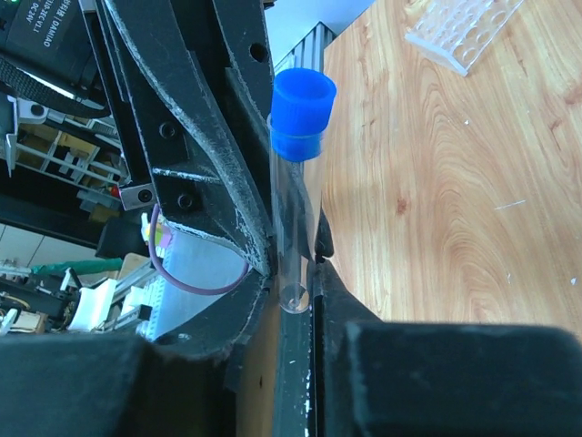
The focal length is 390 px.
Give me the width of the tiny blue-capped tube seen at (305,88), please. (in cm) about 1.3 cm
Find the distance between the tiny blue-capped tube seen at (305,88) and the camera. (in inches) about 3.1 in
